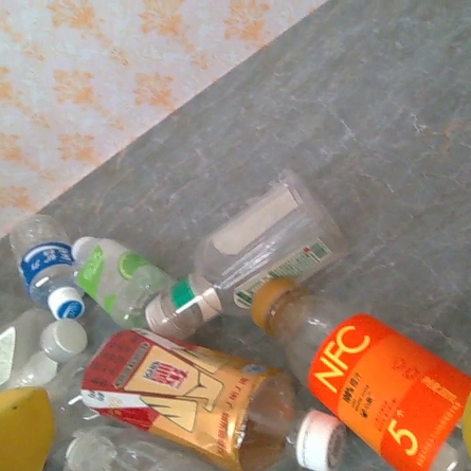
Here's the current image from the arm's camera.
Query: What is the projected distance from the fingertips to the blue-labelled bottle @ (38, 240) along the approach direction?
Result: About 0.352 metres.
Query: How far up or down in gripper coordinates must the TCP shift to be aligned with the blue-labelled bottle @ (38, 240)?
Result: Down: 0.120 metres.
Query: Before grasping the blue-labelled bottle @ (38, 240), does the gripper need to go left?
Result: Yes.
